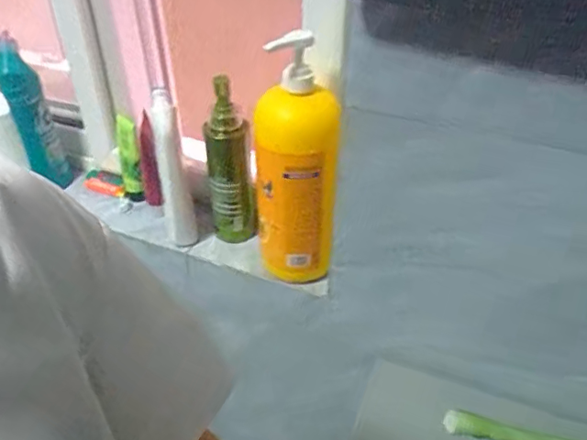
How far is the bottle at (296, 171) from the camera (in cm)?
58.8
